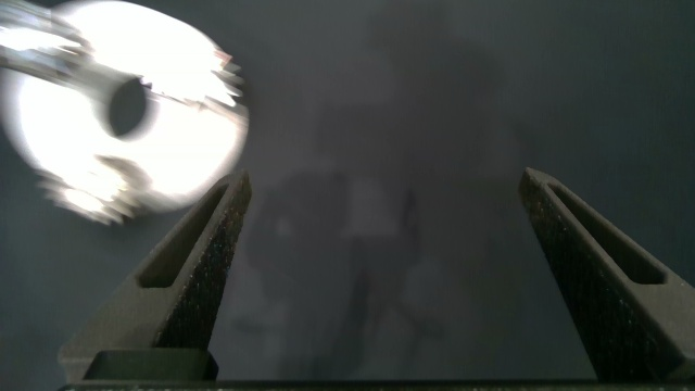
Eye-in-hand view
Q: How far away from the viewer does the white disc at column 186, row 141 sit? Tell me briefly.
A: Approximately 24.8 cm.
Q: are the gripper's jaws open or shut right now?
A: they're open, with a wide gap between them.
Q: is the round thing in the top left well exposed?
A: no, it's overexposed, with much of it blown out to plain white.
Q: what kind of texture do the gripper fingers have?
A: they have a grainy, speckled texture.
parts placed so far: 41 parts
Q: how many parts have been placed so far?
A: 41 parts have been placed so far.
